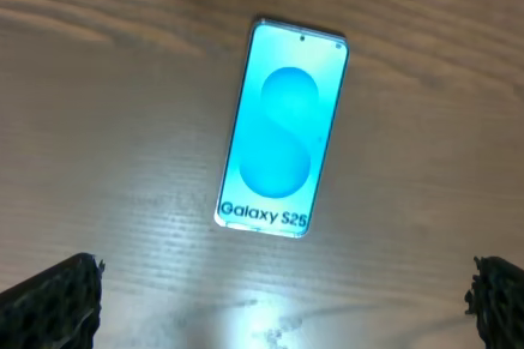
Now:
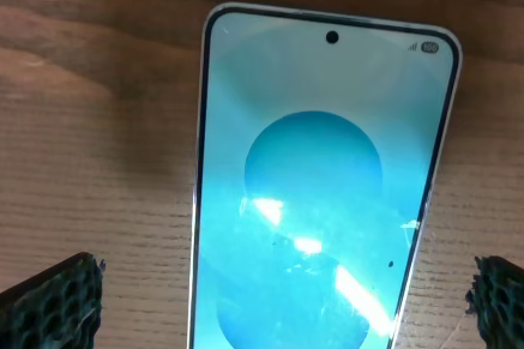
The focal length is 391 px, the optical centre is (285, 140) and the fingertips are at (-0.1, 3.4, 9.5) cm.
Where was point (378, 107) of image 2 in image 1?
[318, 68]
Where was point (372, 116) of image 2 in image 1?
[315, 71]
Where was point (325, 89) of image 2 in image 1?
[298, 58]
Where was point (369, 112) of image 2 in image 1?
[314, 69]
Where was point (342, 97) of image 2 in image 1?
[304, 63]
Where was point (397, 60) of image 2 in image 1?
[326, 50]
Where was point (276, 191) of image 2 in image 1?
[274, 101]
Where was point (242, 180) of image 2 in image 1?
[259, 94]
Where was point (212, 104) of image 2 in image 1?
[251, 61]
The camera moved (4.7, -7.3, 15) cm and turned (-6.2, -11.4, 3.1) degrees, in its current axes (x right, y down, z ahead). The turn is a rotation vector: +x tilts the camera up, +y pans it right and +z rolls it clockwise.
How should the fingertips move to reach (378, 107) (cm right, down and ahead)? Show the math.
Same point in image 1: (318, 68)
Lens distortion: small
With the camera's turn undone = (318, 68) rotated by (6.2, 11.4, -3.1) degrees = (395, 15)
Disparity in y = 15 - 107 = -92 px
Pixels from centre = 15 - 140 = -125 px
Depth = (focal length · move down - pixels from centre · move ahead) / disparity = (391 · (-7.3) - (-125) · 15) / (-92) = (-2854.3 - (-1875)) / (-92) = -979.3 / (-92) = 10.6 cm
Right of the camera = (x - centre x) · depth / focal length = (378 - 285) · 10.6 / 391 = 2.5 cm
Down from the camera = (y - centre y) · depth / focal length = (107 - 140) · 10.6 / 391 = -0.9 cm
Offset = (right, down, depth) - fingertips = (2.5, -0.9, 10.6) - (-0.1, 3.4, 9.5) = (2.6, -4.3, 1.1) cm
Between the fingers? no
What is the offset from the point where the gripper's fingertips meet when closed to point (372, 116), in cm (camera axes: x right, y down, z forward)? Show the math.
Same point in image 1: (315, 71)
Lens distortion: small
With the camera's turn undone = (315, 71) rotated by (6.2, 11.4, -3.1) degrees = (392, 19)
Disparity in y = 19 - 116 = -97 px
Pixels from centre = 19 - 140 = -121 px
Depth = (focal length · move down - pixels from centre · move ahead) / disparity = (391 · (-7.3) - (-121) · 15) / (-97) = (-2854.3 - (-1815)) / (-97) = -1039.3 / (-97) = 10.7 cm
Right of the camera = (x - centre x) · depth / focal length = (372 - 285) · 10.7 / 391 = 2.4 cm
Down from the camera = (y - centre y) · depth / focal length = (116 - 140) · 10.7 / 391 = -0.7 cm
Offset = (right, down, depth) - fingertips = (2.4, -0.7, 10.7) - (-0.1, 3.4, 9.5) = (2.5, -4.1, 1.2) cm
Between the fingers? no
